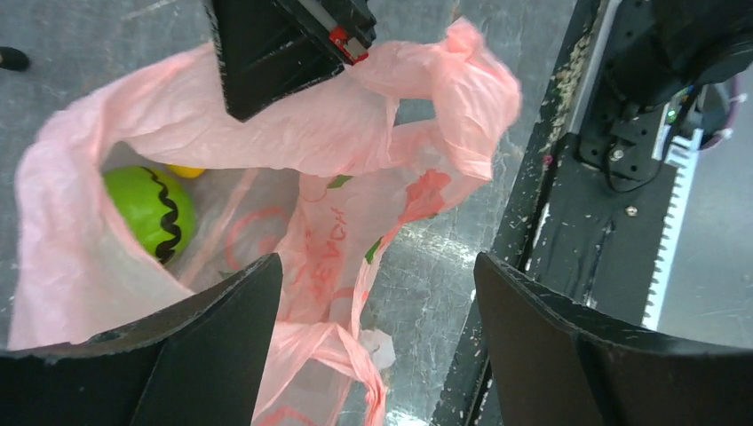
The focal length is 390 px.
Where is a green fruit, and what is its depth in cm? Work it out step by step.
Location: (152, 209)
Endpoints: (130, 166), (183, 250)
Apparent size = sqrt((183 - 130)**2 + (250 - 166)**2) = 99 px
True size ~ 7.3 cm
Depth = focal length * true size / apparent size = 390 * 7.3 / 99 = 28.8 cm
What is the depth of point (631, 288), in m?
0.343
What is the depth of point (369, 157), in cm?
23.8
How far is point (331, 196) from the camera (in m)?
0.307
